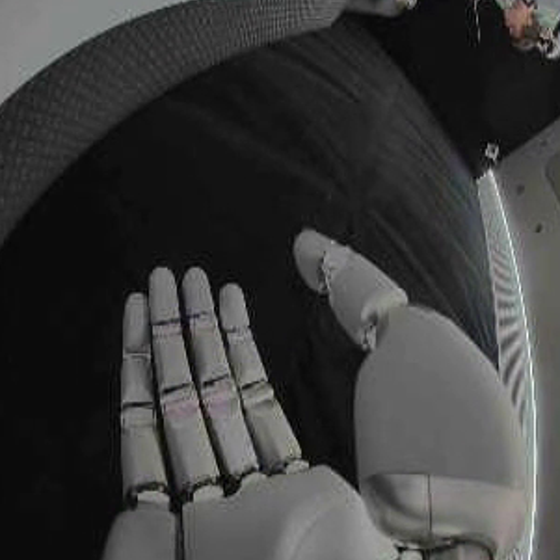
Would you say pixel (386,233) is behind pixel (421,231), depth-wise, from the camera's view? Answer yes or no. no
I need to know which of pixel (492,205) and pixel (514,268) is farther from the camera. pixel (492,205)
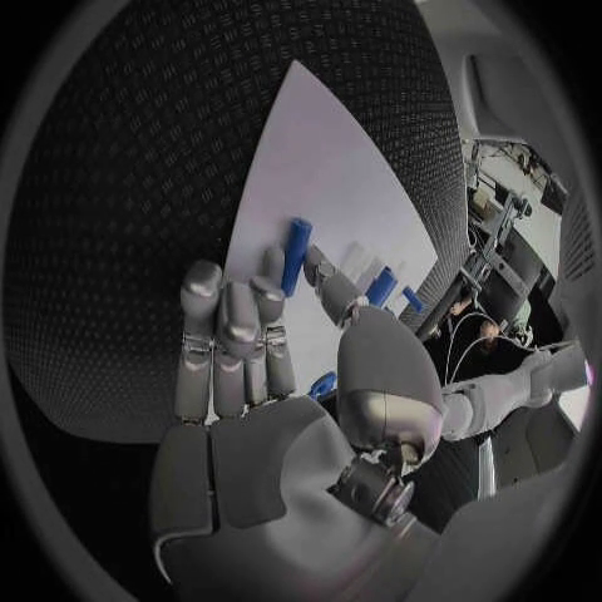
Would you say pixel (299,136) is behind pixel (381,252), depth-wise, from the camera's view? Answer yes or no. no
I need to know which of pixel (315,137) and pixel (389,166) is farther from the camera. pixel (389,166)
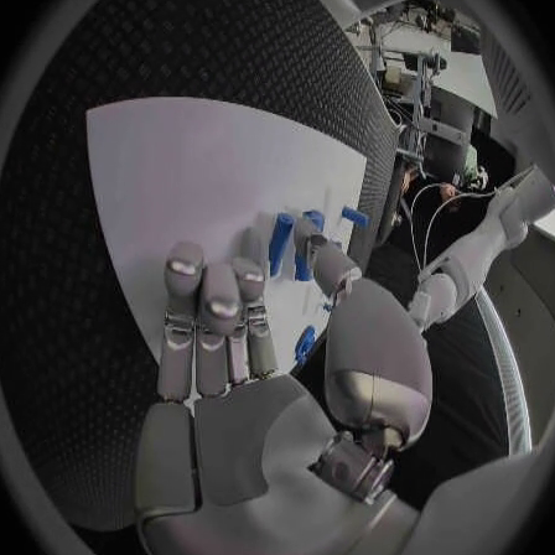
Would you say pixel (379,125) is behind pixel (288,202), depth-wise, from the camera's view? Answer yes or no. yes
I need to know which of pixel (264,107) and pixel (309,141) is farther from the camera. pixel (309,141)
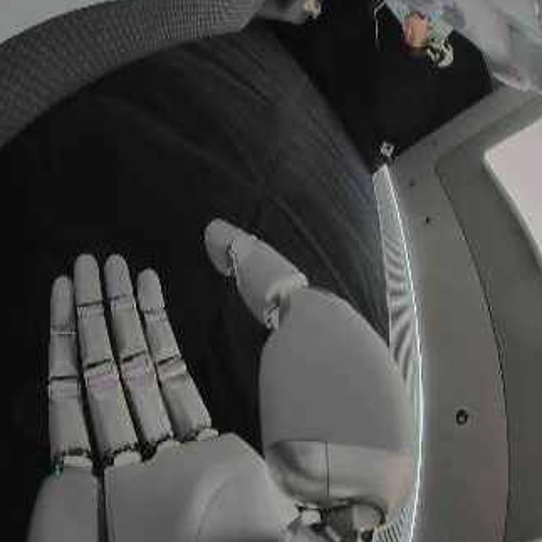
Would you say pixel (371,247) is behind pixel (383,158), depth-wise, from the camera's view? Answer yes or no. no
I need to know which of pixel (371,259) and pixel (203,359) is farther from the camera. pixel (371,259)
